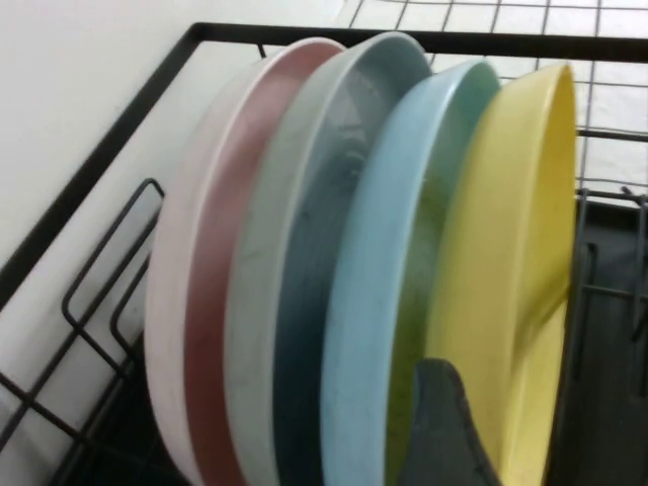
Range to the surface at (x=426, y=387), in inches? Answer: 3.9 inches.
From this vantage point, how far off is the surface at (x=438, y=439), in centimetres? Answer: 8.5 centimetres.
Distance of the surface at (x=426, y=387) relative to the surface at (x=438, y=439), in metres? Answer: 0.015 metres.
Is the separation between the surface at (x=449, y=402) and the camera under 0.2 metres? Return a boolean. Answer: True
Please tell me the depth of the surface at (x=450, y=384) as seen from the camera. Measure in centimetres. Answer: 10.0 centimetres.
